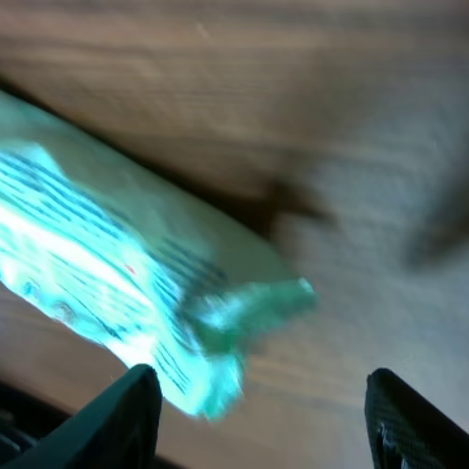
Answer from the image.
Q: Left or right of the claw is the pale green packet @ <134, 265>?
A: Left, judging by the image.
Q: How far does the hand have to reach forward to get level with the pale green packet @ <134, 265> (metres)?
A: 0.021 m or so.
